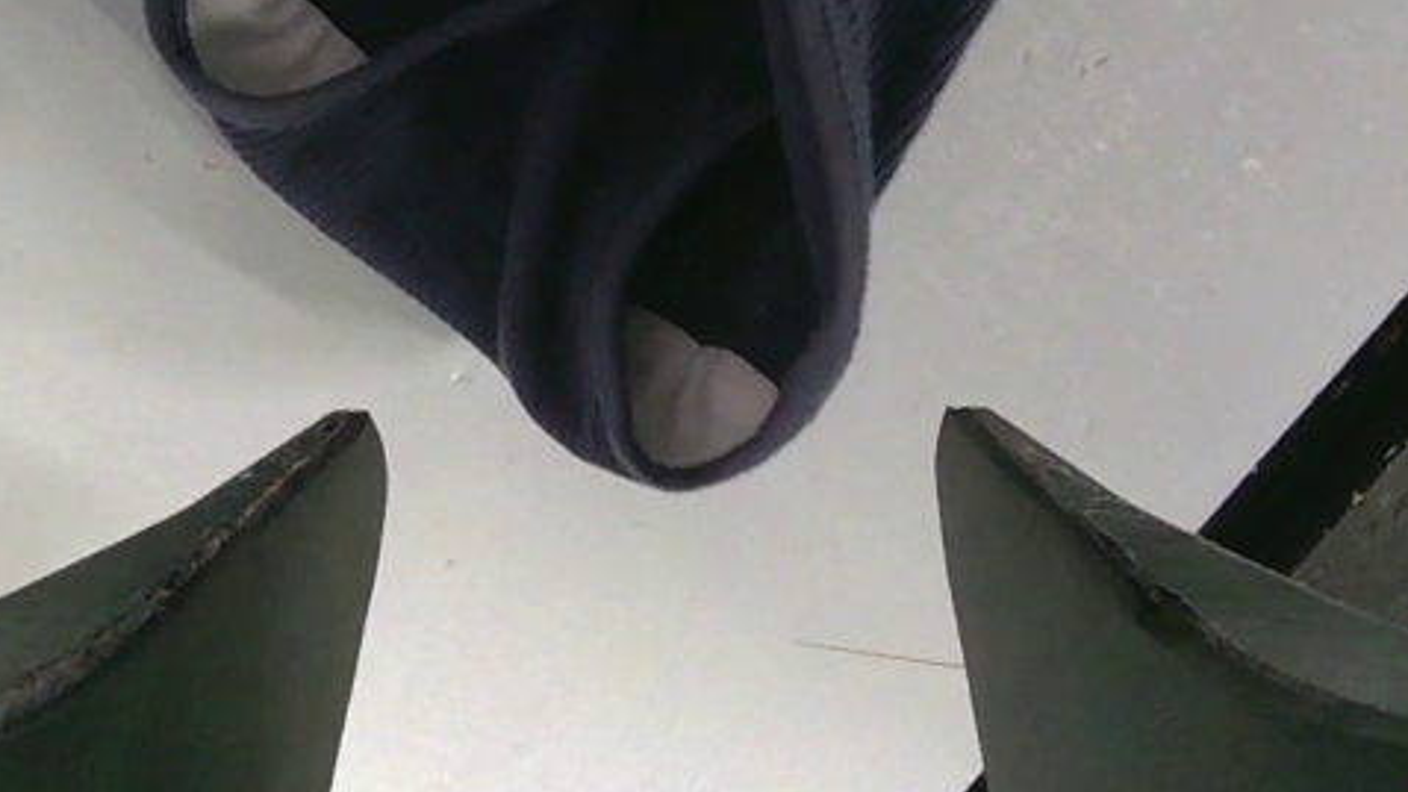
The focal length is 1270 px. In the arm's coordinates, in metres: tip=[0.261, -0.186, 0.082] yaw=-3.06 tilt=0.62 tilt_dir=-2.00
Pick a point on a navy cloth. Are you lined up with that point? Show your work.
Navy cloth: at (611, 136)
Where the gripper would land if it went straight down: (556, 308)
Gap right in the image ≈ 0.011 m
Gap up in the image ≈ 0.024 m
Image right, in the arm's axes = (cos(yaw), sin(yaw)) = (cos(-3.06), sin(-3.06)) = (-0.997, -0.082)
Image up, in the arm's axes = (-sin(yaw), cos(yaw)) = (0.082, -0.997)
Move = gap right × image right + gap up × image up = 0.011 × (-0.997, -0.082) + 0.024 × (0.082, -0.997) = (-0.009, -0.025) m
Target = tip + move = (0.261, -0.186) + (-0.009, -0.025) = (0.252, -0.211) m
Length of the move = √((-0.009)² + (-0.025)²) = 0.027 m
Lined up (within 0.02 m)? 0.027 ≥ 0.02, so no
